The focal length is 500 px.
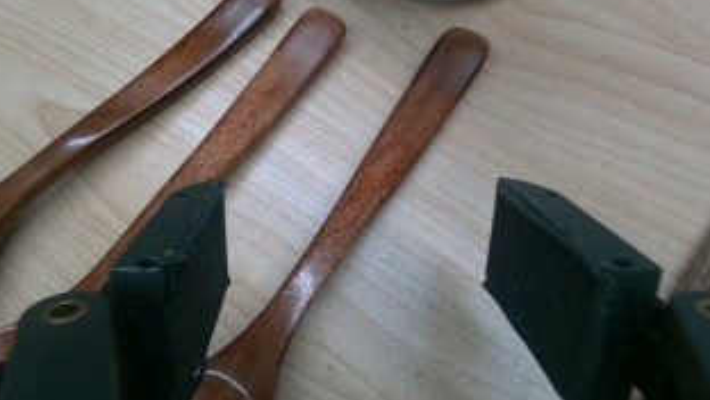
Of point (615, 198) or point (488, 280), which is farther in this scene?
point (615, 198)

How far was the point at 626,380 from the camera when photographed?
0.07 metres

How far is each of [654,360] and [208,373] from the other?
0.305ft

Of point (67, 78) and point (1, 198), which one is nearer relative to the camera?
point (1, 198)

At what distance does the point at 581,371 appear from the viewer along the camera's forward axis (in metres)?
0.07

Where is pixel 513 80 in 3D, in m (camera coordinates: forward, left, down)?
(0.154, -0.048, -0.037)

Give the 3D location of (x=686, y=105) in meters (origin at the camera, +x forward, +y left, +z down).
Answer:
(0.152, -0.097, -0.028)

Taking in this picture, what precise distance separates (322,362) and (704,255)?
0.329ft

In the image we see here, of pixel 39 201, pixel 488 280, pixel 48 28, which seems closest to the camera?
pixel 488 280

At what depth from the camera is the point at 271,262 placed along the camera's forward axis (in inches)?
5.23

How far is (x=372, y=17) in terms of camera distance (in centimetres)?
16.2

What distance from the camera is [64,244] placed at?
0.13 meters

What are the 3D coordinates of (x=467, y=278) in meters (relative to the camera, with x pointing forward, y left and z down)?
(0.132, -0.029, 0.020)

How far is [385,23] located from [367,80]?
0.075 feet

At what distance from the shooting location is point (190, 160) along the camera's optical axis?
133mm

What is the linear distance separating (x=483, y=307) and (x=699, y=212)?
0.214 feet

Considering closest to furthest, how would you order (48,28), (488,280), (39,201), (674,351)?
(674,351) → (488,280) → (39,201) → (48,28)

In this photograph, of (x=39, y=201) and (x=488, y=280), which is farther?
(x=39, y=201)

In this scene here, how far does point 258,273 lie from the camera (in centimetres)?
13.2

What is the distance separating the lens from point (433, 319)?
0.13m

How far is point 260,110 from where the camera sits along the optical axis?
0.14 metres

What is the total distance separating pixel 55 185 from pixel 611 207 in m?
0.16

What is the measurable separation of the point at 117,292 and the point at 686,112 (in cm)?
16.0
